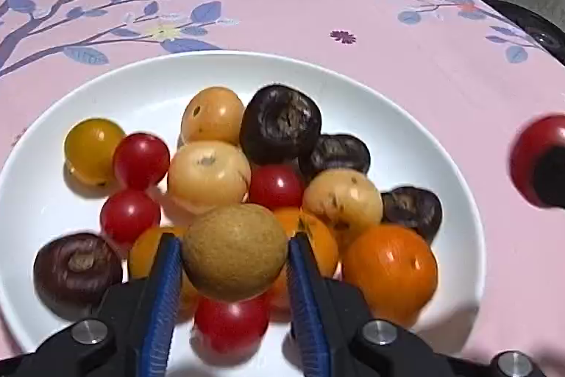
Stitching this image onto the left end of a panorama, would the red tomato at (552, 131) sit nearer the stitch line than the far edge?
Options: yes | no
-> yes
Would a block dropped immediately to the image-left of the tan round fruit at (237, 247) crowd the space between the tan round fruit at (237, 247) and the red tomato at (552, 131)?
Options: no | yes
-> no
